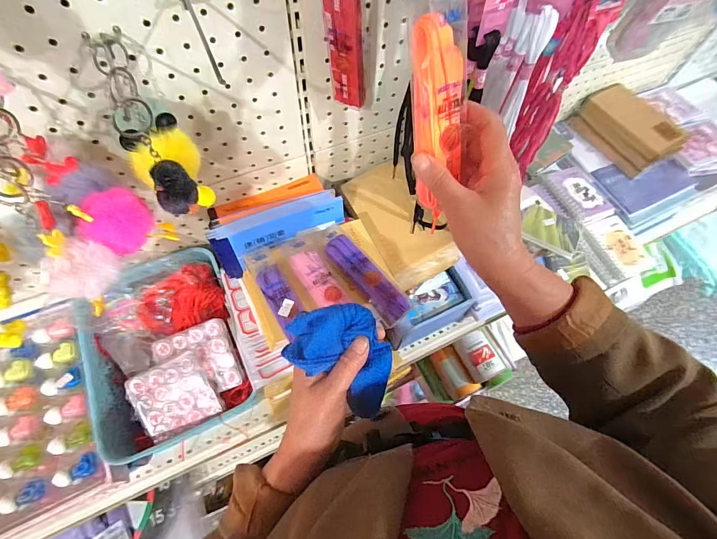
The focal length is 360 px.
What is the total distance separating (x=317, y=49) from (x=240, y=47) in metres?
0.09

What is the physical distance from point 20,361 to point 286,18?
0.56 metres

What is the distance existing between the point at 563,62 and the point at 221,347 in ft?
1.87

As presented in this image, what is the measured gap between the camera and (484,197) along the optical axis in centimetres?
27.7

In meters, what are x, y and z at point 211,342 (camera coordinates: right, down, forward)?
(-0.204, 0.101, 0.499)

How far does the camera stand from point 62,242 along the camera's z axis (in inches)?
11.85

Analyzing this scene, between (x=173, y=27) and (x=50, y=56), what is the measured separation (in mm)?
103

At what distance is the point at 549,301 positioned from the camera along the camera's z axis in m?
0.29

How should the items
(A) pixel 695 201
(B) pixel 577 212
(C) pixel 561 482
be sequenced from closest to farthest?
(C) pixel 561 482 → (B) pixel 577 212 → (A) pixel 695 201

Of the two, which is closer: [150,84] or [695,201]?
[150,84]

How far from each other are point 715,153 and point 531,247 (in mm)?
464

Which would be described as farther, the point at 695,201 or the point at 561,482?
the point at 695,201

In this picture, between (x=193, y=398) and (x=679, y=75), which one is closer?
(x=193, y=398)

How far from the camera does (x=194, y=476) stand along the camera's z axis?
0.70 meters

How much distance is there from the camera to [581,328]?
0.930 ft

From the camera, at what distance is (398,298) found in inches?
17.57

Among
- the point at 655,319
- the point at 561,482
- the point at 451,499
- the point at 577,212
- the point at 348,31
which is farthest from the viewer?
the point at 655,319

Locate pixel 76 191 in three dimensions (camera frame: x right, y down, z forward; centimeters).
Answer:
(-25.5, -7.0, 32.9)

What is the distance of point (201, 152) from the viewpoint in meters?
0.45

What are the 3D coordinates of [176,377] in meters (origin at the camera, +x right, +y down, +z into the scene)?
(-0.242, 0.145, 0.480)

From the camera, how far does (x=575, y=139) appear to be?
0.76 metres

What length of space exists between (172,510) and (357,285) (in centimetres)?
56.7

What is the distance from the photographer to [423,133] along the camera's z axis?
290 mm
